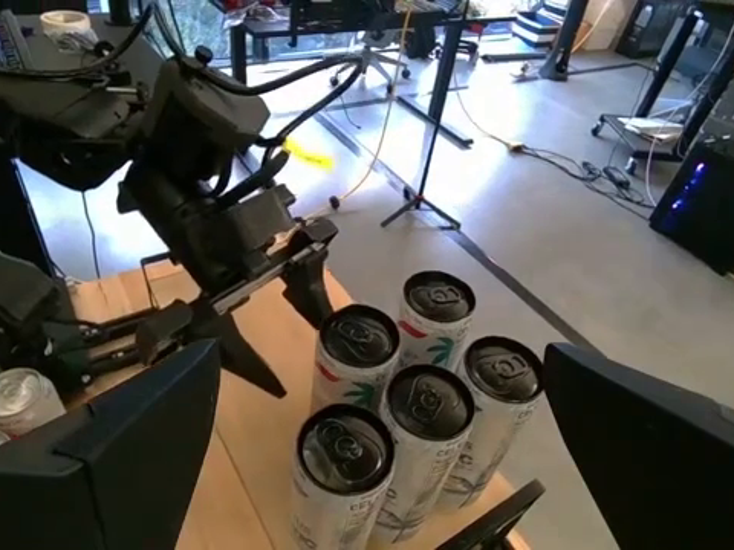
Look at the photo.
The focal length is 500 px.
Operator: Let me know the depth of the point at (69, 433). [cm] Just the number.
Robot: 6.2
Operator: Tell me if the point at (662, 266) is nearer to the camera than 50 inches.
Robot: No.
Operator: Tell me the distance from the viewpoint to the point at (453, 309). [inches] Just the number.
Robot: 14.3
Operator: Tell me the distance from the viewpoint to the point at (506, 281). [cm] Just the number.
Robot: 222.6
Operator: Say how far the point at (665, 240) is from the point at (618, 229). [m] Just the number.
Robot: 0.247
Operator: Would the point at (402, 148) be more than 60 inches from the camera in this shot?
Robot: Yes.
